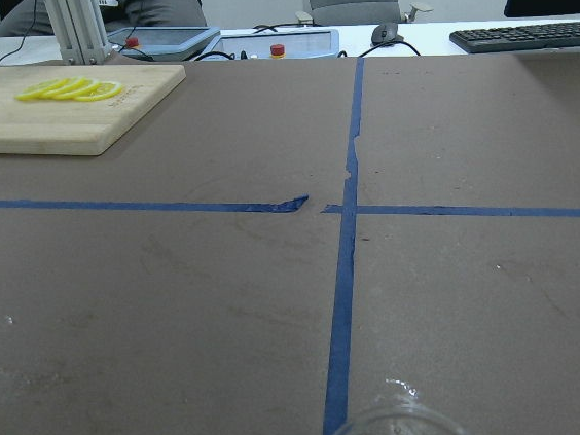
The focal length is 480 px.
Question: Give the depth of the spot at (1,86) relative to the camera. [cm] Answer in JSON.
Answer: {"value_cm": 60.2}

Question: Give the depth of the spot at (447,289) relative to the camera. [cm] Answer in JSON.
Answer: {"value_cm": 27.5}

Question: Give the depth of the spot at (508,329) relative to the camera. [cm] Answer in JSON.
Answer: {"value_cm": 24.7}

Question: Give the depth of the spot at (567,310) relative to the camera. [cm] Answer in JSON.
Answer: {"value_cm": 25.5}

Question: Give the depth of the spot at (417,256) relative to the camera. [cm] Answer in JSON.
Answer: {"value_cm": 30.2}

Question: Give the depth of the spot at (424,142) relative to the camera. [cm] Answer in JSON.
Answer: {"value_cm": 43.8}

